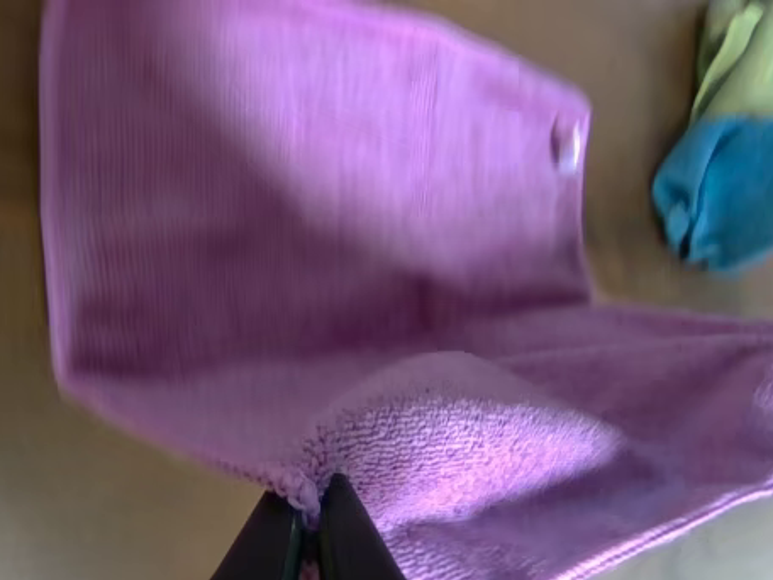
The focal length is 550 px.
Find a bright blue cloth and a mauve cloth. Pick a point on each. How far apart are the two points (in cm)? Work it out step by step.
Bright blue cloth: pixel (751, 168), depth: about 40.8 cm
Mauve cloth: pixel (326, 319), depth: about 22.7 cm
Difference across the image: about 34.3 cm
Depth difference = 40.8 - 22.7 = 18.1 cm
Straight-line distance = sqrt(difference across the image^2 + depth difference^2) = sqrt(34.3^2 + 18.1^2) = 38.8 cm
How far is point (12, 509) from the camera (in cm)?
16.4
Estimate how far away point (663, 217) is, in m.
0.41
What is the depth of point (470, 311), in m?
0.28
